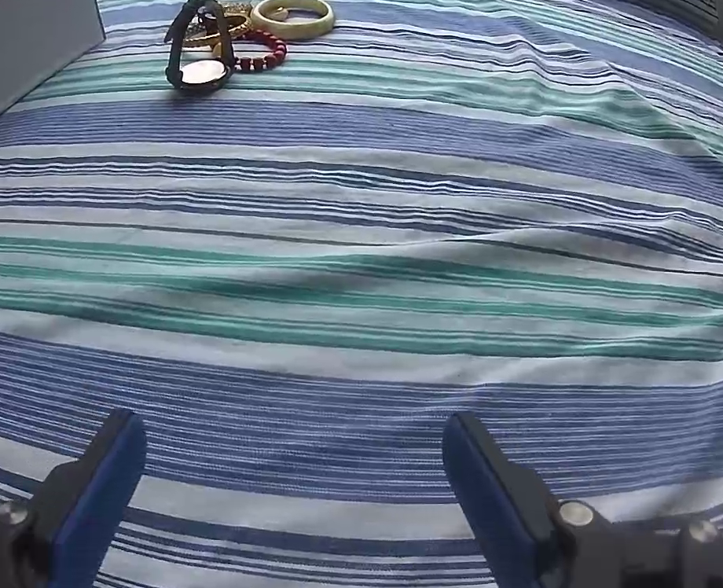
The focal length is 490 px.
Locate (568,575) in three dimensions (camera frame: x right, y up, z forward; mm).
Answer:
(35, -45, 63)

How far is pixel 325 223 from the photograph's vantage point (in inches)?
9.93

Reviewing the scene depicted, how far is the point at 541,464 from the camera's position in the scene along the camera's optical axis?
0.185 metres

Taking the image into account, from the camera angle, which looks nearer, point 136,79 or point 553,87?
point 136,79

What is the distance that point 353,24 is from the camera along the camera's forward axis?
0.397 metres

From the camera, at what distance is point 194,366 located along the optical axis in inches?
7.84

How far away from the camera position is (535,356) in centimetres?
21.5

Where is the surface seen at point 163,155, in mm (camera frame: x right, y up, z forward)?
(-123, 88, 278)

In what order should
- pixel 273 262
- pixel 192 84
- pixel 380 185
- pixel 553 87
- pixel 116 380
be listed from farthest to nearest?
pixel 553 87 > pixel 192 84 > pixel 380 185 > pixel 273 262 > pixel 116 380

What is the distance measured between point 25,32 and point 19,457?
345 millimetres

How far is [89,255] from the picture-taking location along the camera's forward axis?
0.229 m

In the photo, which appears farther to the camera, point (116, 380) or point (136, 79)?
point (136, 79)

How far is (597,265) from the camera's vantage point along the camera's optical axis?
25.1cm

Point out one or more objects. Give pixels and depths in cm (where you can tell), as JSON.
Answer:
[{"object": "cream bangle", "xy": [292, 16]}, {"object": "black-strapped watch", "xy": [199, 49], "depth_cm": 36.0}, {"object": "red bead bracelet", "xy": [262, 51]}]

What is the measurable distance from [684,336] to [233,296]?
0.798ft

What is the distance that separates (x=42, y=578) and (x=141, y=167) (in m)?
0.263

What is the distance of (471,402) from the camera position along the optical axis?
0.200 metres

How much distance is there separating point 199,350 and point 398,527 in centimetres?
11.3
